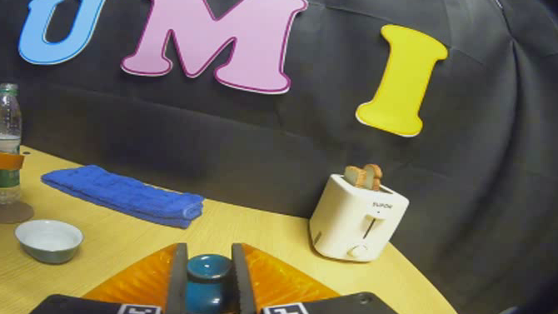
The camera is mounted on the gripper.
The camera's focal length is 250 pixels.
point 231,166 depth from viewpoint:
0.54 metres
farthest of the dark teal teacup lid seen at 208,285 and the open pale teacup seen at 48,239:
The open pale teacup
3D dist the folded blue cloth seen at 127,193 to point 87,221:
0.13 metres
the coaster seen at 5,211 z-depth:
0.19 metres
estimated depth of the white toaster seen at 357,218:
0.38 metres
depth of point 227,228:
0.44 metres
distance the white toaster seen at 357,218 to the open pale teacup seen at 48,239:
0.45 metres
